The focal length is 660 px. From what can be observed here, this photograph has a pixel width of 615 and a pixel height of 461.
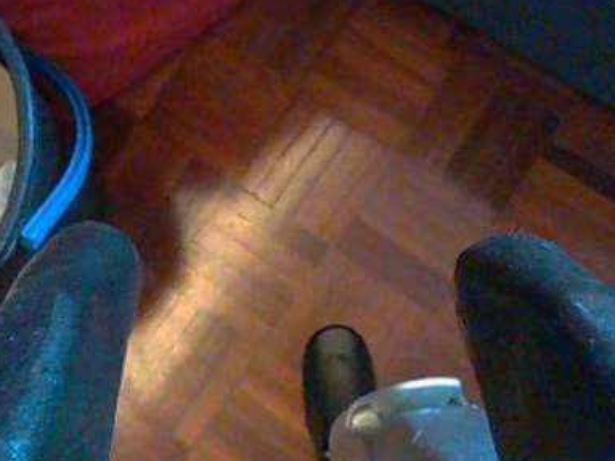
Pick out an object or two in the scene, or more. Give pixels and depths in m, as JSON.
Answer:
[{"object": "parquet floor", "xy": [265, 211], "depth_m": 0.666}]

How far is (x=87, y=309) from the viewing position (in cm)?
7.2

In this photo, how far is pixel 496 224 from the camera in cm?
66.9

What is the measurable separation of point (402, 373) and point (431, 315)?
0.209 ft

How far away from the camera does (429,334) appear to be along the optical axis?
0.649m

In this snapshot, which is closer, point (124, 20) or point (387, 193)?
point (124, 20)

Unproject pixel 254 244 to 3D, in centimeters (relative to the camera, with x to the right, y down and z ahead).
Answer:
(-5.6, 1.5, 66.0)

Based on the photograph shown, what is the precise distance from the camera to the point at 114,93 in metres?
0.680

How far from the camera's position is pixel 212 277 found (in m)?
0.654

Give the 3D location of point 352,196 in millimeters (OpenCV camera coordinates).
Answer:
(44, -34, 671)

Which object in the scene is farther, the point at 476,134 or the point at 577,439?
the point at 476,134

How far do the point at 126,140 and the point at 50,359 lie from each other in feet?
2.111

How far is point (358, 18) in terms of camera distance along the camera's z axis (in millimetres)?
702

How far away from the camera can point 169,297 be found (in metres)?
0.650

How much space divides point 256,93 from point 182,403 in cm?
32.9

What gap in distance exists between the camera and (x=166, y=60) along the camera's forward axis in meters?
0.686

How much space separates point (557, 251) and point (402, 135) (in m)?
0.602

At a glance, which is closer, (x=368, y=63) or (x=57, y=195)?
(x=57, y=195)
